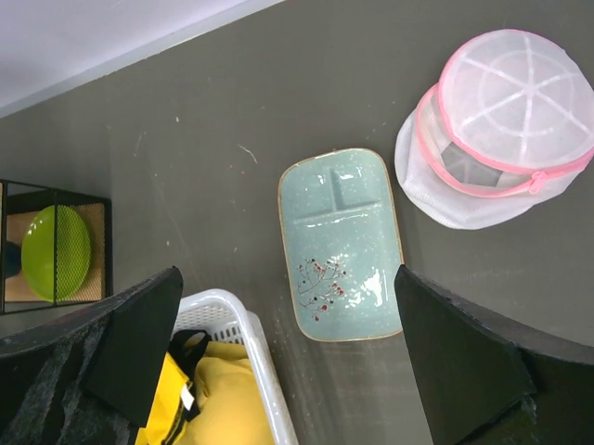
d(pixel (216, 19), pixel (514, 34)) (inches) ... 16
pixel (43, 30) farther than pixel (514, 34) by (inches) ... 6
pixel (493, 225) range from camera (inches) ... 16
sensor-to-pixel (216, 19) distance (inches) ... 21
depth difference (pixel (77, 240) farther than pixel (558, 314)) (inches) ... 7
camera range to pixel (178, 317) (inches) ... 17
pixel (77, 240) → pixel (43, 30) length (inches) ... 12
